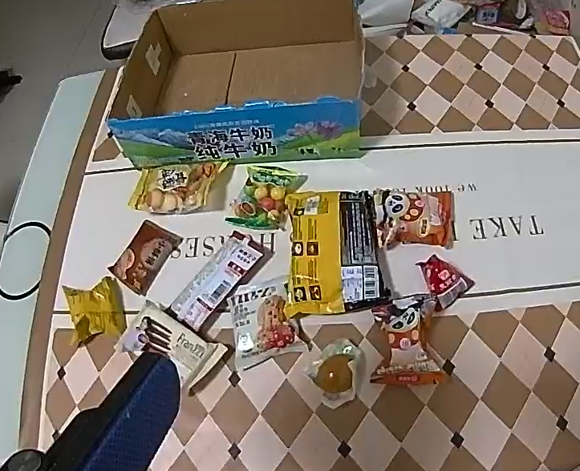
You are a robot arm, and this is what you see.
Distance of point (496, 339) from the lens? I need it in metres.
0.489
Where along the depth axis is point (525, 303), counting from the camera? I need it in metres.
0.501
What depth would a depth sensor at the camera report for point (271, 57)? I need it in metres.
0.738
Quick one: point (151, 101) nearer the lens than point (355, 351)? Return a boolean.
false
